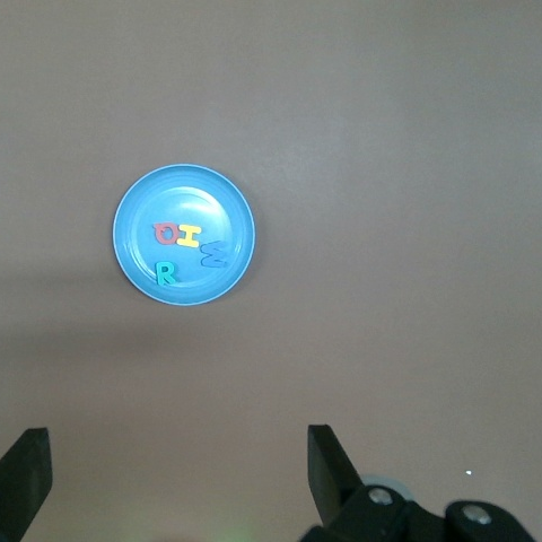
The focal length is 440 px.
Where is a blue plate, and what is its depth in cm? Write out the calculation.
Position in the image: (182, 223)
Opposite edges: (152, 171), (215, 297)
Size in the image = √((215 - 152)² + (297 - 171)²) = 141 px
True size ≈ 19.6 cm
Depth = focal length · true size / size in the image = 440 · 19.6 / 141 = 61.2 cm
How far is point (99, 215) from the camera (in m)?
0.627
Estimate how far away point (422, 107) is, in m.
0.617
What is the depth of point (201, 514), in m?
0.697
